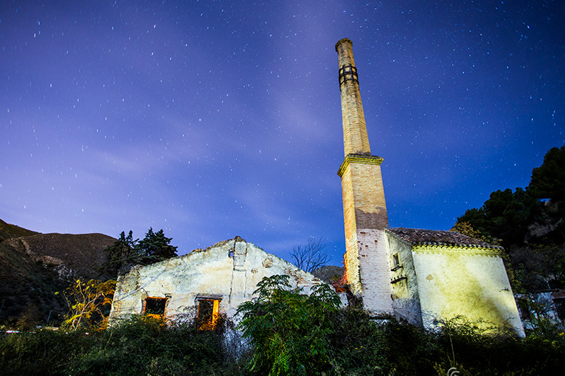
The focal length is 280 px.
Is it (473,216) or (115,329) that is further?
(473,216)

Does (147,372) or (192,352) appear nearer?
(147,372)

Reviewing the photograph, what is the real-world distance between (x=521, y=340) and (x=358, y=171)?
8497mm

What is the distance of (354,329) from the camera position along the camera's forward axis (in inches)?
300

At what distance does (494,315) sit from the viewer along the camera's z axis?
1029cm

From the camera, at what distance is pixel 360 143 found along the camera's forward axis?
15337 millimetres

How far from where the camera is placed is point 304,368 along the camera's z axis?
4909 millimetres

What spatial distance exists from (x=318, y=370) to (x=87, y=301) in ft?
37.0

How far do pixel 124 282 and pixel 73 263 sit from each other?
114 ft

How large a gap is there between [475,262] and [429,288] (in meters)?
2.42

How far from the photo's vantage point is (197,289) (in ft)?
34.2

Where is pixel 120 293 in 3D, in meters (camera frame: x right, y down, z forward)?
(-6.32, 4.12, 10.28)

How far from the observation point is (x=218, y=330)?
375 inches

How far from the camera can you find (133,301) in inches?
399

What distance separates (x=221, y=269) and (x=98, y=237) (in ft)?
156

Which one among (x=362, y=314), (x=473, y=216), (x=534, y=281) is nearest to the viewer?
(x=362, y=314)

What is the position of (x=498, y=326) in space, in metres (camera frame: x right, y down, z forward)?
(7.61, 4.93, 10.09)

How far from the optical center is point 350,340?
7181mm

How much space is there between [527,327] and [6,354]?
2073cm

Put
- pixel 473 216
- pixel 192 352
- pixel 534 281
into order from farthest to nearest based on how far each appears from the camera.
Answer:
pixel 473 216
pixel 534 281
pixel 192 352

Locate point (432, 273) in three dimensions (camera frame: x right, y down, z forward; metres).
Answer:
(5.52, 3.21, 10.48)

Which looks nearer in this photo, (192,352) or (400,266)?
(192,352)

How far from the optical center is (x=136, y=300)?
10.1m
